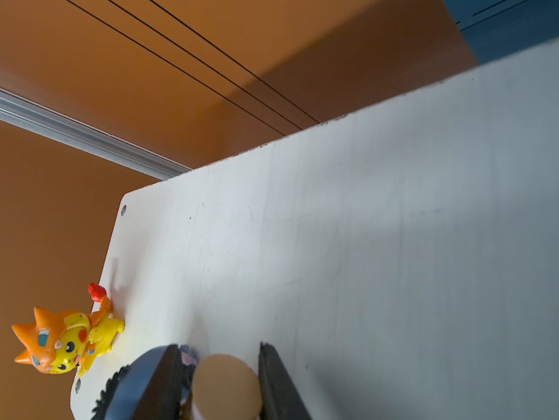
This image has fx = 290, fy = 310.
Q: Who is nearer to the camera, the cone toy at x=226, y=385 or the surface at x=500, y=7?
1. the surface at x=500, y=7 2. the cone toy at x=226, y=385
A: 2
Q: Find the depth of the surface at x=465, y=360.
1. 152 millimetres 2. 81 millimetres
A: 2
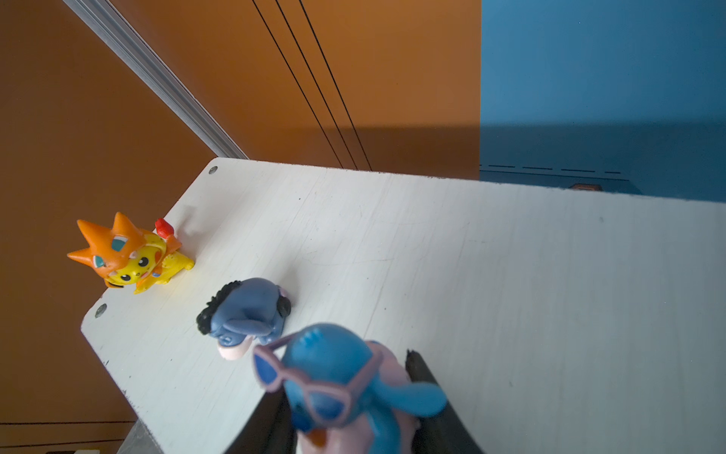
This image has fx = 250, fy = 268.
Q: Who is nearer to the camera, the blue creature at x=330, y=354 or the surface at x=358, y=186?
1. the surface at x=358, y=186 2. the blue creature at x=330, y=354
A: 2
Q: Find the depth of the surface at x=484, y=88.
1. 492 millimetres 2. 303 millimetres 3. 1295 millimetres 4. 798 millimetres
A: 2
